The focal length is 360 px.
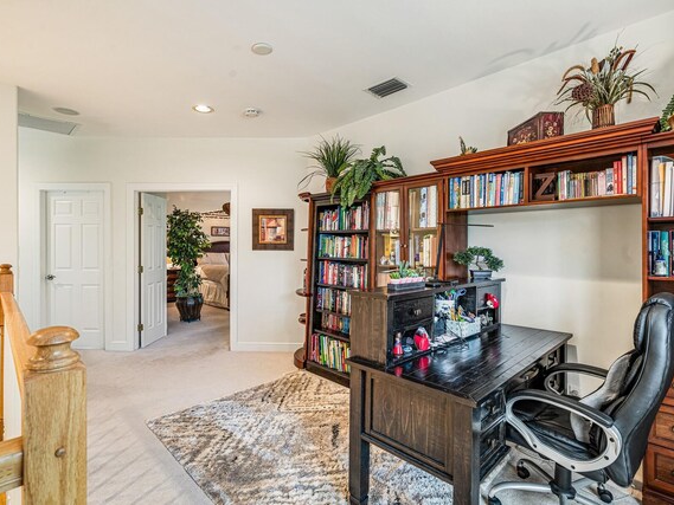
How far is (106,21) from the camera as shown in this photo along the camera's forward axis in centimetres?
212

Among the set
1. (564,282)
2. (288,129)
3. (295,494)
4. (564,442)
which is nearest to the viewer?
(564,442)

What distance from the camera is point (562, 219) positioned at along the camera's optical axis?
2.43 meters

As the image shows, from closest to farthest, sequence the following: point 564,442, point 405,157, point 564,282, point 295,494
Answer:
point 564,442 < point 295,494 < point 564,282 < point 405,157

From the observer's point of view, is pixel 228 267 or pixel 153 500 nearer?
pixel 153 500

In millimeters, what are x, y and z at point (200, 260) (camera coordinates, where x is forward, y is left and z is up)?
(8749, 3367, -204)

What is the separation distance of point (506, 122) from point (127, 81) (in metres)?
3.04

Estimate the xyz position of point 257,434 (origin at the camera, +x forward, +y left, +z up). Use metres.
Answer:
(2.48, 0.55, -1.27)

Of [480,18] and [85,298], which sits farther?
[85,298]

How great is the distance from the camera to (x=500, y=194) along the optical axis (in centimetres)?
232

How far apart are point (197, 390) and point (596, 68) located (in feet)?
12.3

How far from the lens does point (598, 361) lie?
2.32 metres

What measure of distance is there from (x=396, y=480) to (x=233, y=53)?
2.94 m

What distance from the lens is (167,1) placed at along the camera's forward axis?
1.96 metres

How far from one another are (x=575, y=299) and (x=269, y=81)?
2.80 meters

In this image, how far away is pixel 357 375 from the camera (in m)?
1.80

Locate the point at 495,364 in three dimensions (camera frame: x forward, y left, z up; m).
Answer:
(1.77, -0.78, -0.56)

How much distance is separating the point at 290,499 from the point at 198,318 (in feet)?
15.4

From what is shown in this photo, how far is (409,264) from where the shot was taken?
116 inches

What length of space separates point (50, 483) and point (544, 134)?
8.62 ft

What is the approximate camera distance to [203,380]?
3441mm

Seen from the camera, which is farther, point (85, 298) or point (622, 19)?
point (85, 298)

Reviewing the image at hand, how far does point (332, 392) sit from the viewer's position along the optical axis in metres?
3.20
